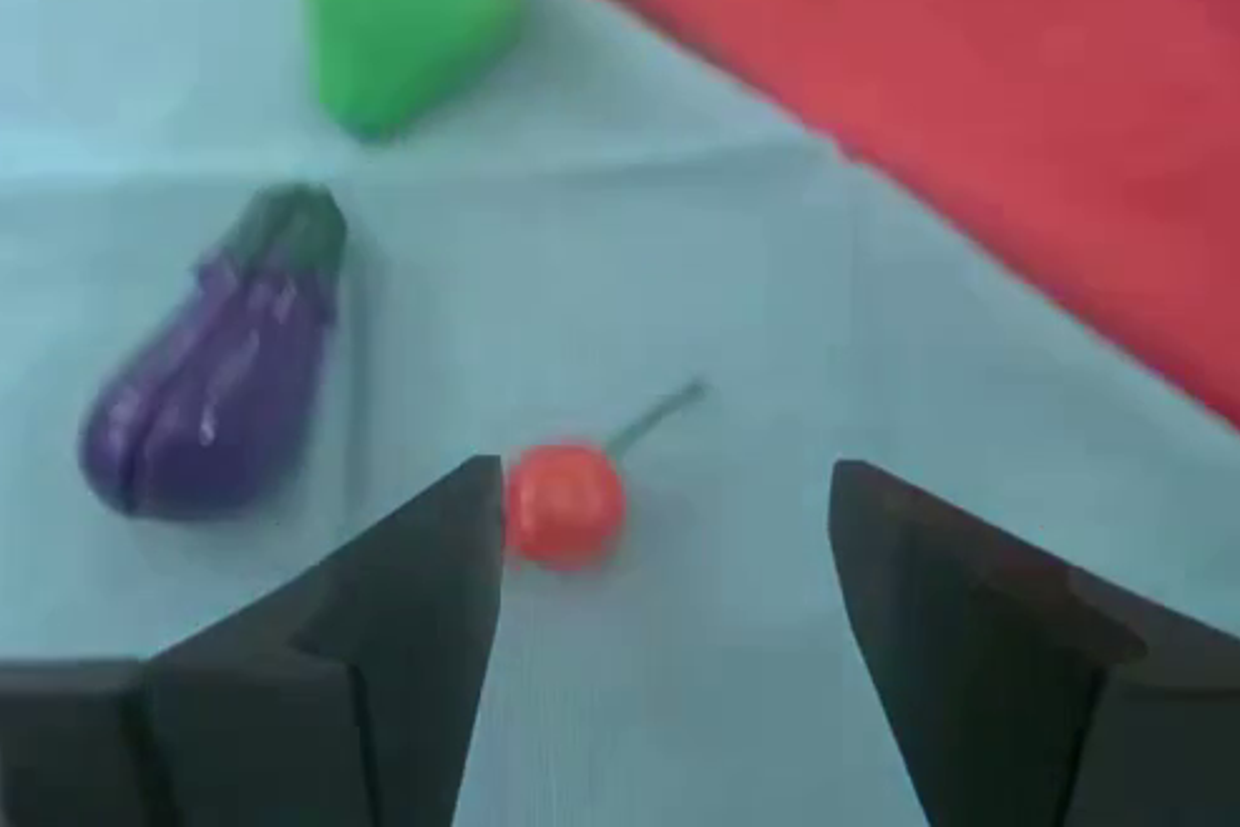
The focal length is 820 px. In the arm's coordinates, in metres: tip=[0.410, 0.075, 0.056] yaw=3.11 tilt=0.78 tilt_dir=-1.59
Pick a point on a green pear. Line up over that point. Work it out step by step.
Green pear: at (408, 11)
Where the gripper would land: (657, 585)
Gap right in the picture ≈ -0.054 m
Gap up in the picture ≈ 0.117 m
Picture right, in the arm's axes = (cos(yaw), sin(yaw)) = (cos(3.11), sin(3.11)) = (-1.000, 0.032)
Picture up, in the arm's axes = (-sin(yaw), cos(yaw)) = (-0.032, -1.000)
Move = gap right × picture right + gap up × picture up = -0.054 × (-1.000, 0.032) + 0.117 × (-0.032, -1.000) = (0.050, -0.119) m
New position = tip + move = (0.410, 0.075) + (0.050, -0.119) = (0.460, -0.044) m
Distance to move = √(0.050² + (-0.119)²) = 0.129 m
Lined up to begin with (within 0.02 m)? 0.129 ≥ 0.02, so no
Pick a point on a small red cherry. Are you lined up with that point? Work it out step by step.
Small red cherry: at (564, 503)
Where the gripper would land: (657, 585)
Gap right in the picture ≈ -0.017 m
Gap up in the picture ≈ 0.010 m
Picture right, in the arm's axes = (cos(yaw), sin(yaw)) = (cos(3.11), sin(3.11)) = (-1.000, 0.032)
Picture up, in the arm's axes = (-sin(yaw), cos(yaw)) = (-0.032, -1.000)
Move = gap right × picture right + gap up × picture up = -0.017 × (-1.000, 0.032) + 0.010 × (-0.032, -1.000) = (0.017, -0.011) m
New position = tip + move = (0.410, 0.075) + (0.017, -0.011) = (0.427, 0.064) m
Distance to move = √(0.017² + (-0.011)²) = 0.02025 m
Lined up (within 0.02 m)? 0.02025 ≥ 0.02, so no
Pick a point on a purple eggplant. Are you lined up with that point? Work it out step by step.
Purple eggplant: at (220, 365)
Where the gripper would land: (657, 585)
Gap right in the picture ≈ -0.080 m
Gap up in the picture ≈ 0.033 m
Picture right, in the arm's axes = (cos(yaw), sin(yaw)) = (cos(3.11), sin(3.11)) = (-1.000, 0.032)
Picture up, in the arm's axes = (-sin(yaw), cos(yaw)) = (-0.032, -1.000)
Move = gap right × picture right + gap up × picture up = -0.080 × (-1.000, 0.032) + 0.033 × (-0.032, -1.000) = (0.079, -0.036) m
New position = tip + move = (0.410, 0.075) + (0.079, -0.036) = (0.489, 0.039) m
Distance to move = √(0.079² + (-0.036)²) = 0.087 m
Lined up (within 0.02 m)? 0.087 ≥ 0.02, so no
